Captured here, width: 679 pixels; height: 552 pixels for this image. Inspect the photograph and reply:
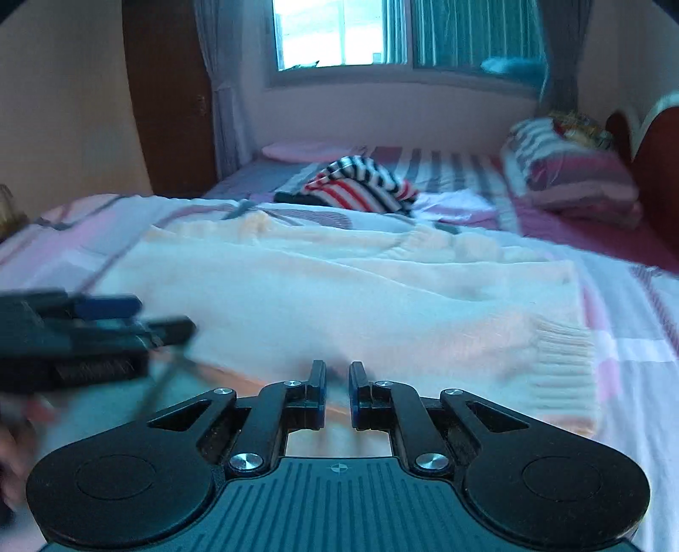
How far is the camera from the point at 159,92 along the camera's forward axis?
169.4 centimetres

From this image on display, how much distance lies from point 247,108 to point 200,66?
48.7 centimetres

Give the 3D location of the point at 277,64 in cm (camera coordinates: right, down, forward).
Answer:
(-36.6, -138.6, 153.4)

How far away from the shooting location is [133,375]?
127mm

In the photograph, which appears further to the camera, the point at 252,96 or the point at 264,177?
the point at 252,96

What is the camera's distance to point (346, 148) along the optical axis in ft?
5.013

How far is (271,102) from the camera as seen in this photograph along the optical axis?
161.5 centimetres

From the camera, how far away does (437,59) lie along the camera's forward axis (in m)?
1.328

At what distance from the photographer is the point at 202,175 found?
6.649 feet

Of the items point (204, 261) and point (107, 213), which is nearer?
point (204, 261)

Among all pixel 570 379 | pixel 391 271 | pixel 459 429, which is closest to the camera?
pixel 459 429

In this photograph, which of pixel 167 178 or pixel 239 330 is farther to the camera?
pixel 167 178

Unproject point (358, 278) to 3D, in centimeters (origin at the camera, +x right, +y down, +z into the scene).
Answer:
(1.5, -1.0, 22.7)

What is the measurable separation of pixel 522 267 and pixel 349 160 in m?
0.663

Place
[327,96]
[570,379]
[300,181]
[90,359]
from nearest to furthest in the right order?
[90,359]
[570,379]
[300,181]
[327,96]

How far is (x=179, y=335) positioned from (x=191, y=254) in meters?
0.123

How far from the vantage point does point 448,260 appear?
0.779ft

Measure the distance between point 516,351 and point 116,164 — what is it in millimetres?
2779

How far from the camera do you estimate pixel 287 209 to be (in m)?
0.346

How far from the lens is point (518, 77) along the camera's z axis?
1268mm

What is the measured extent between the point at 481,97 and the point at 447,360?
169.7 cm

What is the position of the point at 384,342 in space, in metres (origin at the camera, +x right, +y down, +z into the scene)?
(0.027, 0.028, 0.180)

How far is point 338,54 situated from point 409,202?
4.602 feet
